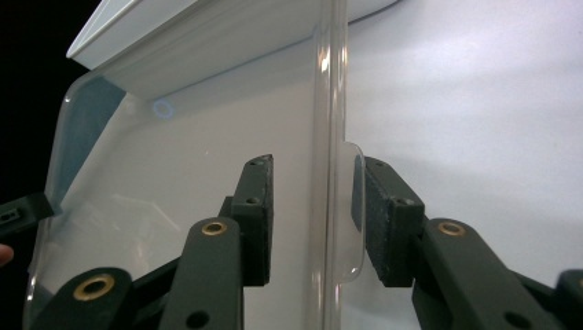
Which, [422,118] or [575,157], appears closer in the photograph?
[575,157]

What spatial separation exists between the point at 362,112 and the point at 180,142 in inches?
6.58

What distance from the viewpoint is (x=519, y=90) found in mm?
104

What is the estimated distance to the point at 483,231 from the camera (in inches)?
3.59

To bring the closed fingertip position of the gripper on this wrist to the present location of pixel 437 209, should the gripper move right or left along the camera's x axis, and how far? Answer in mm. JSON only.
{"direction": "right", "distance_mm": 42}

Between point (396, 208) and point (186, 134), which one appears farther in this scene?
point (186, 134)

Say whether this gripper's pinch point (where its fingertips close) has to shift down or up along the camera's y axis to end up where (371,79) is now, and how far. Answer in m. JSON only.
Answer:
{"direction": "up", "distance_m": 0.051}

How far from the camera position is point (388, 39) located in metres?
0.153

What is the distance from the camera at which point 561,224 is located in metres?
0.082

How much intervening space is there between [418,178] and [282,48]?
0.445ft

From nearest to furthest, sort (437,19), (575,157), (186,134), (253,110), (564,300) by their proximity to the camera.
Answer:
(564,300), (575,157), (437,19), (253,110), (186,134)

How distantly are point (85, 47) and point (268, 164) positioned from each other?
232 mm

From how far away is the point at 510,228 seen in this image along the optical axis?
0.087 metres

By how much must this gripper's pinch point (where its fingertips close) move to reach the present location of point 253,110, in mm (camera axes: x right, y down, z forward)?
(-34, -46, 91)

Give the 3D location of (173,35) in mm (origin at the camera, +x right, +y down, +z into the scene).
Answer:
(-82, -92, 209)

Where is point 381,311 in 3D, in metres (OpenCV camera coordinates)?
(0.027, 0.042, 0.086)

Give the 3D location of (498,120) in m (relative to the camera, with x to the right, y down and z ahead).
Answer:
(0.073, -0.016, 0.103)

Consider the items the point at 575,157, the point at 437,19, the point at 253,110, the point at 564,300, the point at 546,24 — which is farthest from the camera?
the point at 253,110

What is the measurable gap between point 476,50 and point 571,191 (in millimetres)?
66

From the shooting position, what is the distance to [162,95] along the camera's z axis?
0.290 meters

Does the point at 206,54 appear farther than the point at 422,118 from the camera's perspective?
Yes

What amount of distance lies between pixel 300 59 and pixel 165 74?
132mm

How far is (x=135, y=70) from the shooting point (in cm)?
25.9

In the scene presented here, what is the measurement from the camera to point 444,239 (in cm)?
6.4

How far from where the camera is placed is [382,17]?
162 mm

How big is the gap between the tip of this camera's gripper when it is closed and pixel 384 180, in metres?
0.034

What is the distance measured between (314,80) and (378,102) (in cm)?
5.1
